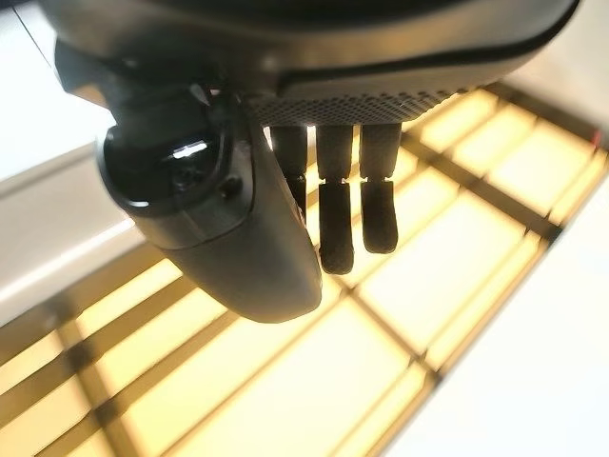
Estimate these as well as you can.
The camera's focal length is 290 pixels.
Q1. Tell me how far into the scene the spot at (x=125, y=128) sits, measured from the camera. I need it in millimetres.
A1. 50 mm

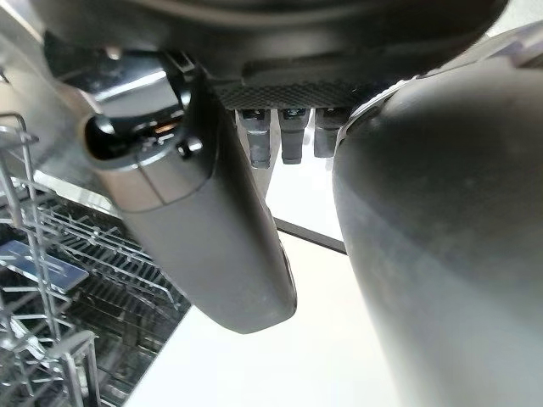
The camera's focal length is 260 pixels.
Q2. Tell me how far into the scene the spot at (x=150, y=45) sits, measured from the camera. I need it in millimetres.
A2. 39 mm

